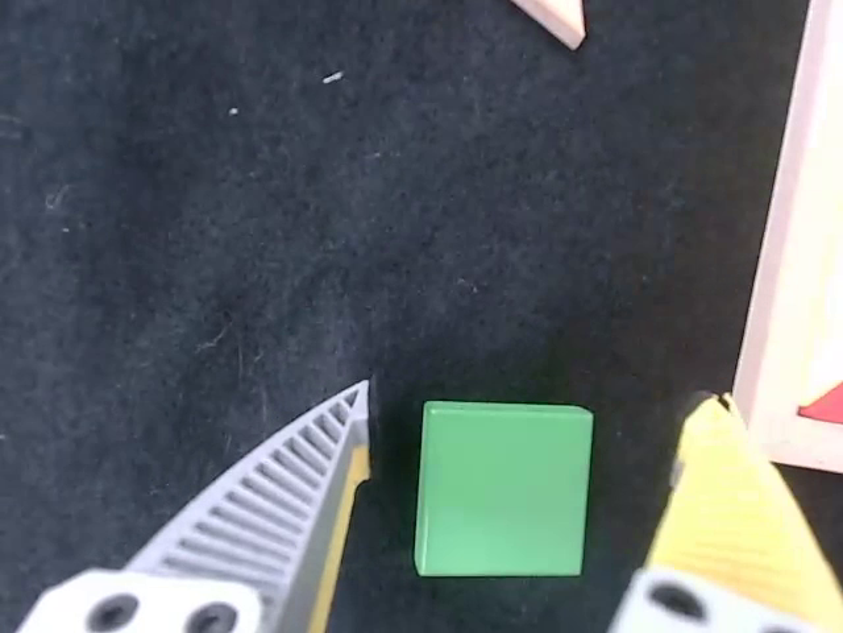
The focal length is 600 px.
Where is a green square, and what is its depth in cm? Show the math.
Position in the image: (505, 467)
Endpoints: (498, 576), (508, 404)
Size in the image = √((508 − 498)² + (576 − 404)²) = 172 px
True size ≈ 3.4 cm
Depth = focal length × true size ÷ size in the image = 600 × 3.4 ÷ 172 = 11.9 cm
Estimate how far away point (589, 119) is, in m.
0.13
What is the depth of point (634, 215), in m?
0.13
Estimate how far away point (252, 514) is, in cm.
9.0
